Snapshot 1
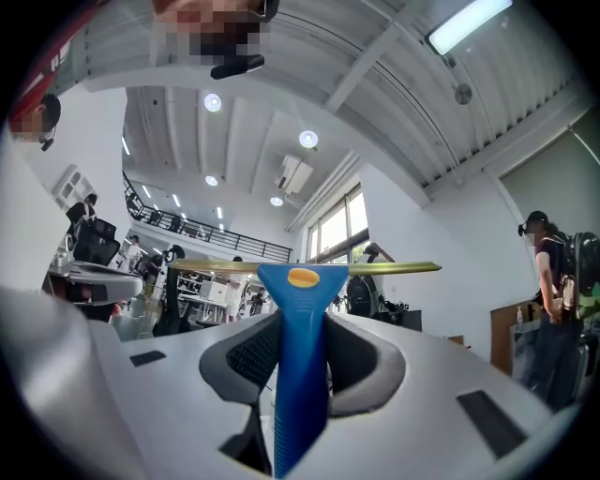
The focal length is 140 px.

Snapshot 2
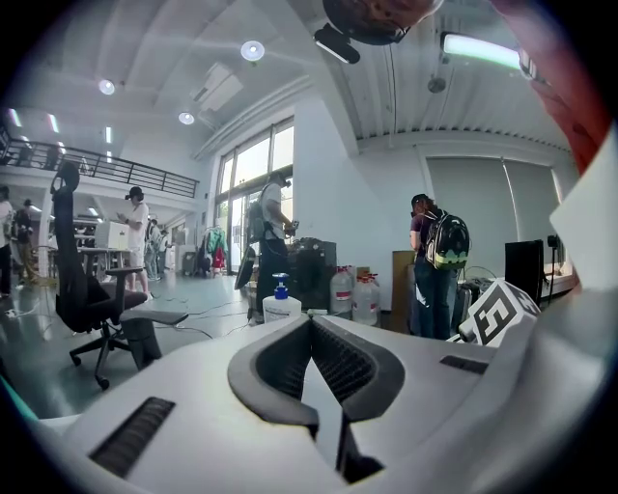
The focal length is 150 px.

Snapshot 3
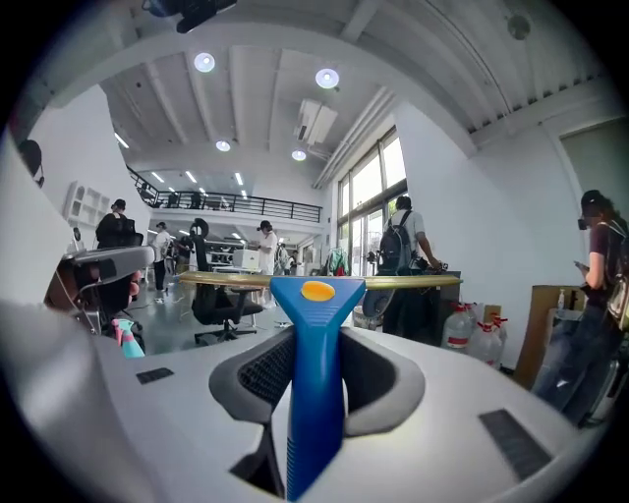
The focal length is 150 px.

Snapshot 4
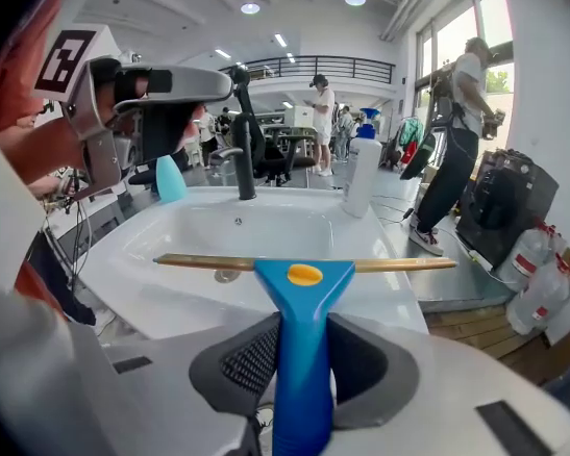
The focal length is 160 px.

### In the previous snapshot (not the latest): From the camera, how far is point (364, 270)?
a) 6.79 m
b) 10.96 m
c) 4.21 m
c

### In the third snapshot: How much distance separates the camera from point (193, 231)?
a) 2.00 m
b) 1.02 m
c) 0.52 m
b

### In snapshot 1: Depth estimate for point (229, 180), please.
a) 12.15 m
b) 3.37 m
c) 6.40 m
c

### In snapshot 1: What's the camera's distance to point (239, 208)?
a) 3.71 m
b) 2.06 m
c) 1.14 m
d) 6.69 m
d

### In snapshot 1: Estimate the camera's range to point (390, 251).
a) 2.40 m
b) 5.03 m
a

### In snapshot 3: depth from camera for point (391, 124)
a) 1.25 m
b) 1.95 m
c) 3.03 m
c

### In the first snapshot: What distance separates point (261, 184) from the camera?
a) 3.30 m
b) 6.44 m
b

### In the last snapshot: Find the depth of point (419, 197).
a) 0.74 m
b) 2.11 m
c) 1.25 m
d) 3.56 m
c

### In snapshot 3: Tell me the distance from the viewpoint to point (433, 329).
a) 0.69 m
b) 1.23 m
b

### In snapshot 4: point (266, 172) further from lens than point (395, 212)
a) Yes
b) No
b

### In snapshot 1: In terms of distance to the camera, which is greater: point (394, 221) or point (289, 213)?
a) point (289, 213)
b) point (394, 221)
a

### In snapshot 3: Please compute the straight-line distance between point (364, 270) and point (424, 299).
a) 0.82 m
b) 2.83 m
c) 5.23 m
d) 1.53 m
b

